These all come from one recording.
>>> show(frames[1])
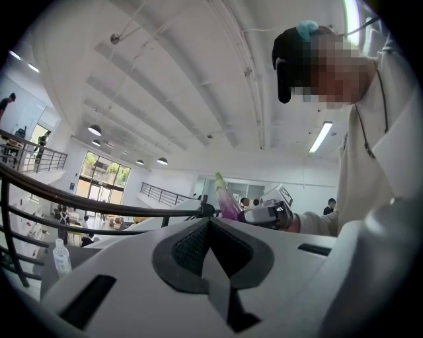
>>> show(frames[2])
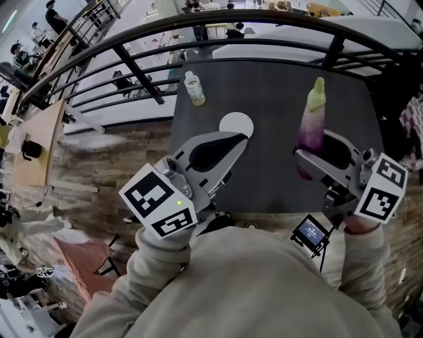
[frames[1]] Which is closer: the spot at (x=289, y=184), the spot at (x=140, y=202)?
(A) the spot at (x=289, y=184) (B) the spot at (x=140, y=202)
A
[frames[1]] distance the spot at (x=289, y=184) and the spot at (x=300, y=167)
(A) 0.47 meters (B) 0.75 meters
B
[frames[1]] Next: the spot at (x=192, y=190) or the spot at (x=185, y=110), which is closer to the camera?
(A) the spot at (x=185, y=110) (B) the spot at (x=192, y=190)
A
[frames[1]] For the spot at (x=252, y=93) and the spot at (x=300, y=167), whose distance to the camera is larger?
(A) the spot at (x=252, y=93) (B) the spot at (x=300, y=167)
B
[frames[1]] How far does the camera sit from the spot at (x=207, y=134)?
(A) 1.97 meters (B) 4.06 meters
B
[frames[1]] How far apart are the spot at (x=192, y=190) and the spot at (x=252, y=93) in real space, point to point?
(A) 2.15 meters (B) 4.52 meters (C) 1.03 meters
B
